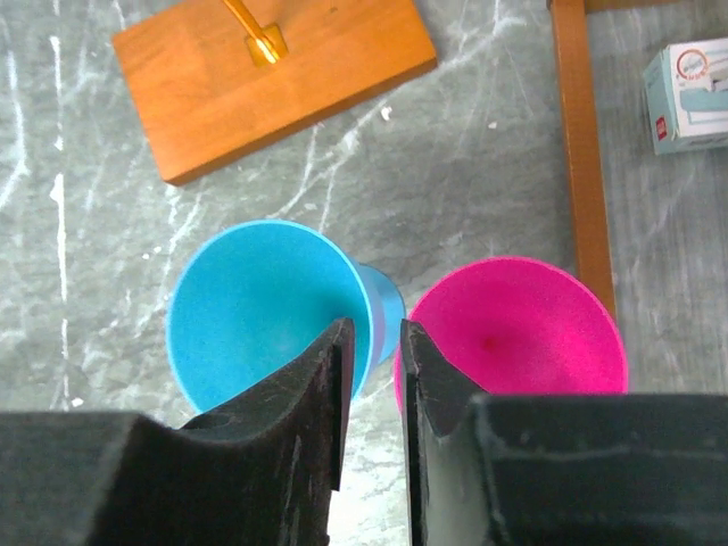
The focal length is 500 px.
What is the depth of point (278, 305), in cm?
25.9
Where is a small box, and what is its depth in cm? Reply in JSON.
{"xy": [701, 91], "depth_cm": 28.2}
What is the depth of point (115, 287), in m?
0.37
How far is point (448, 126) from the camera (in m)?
0.35
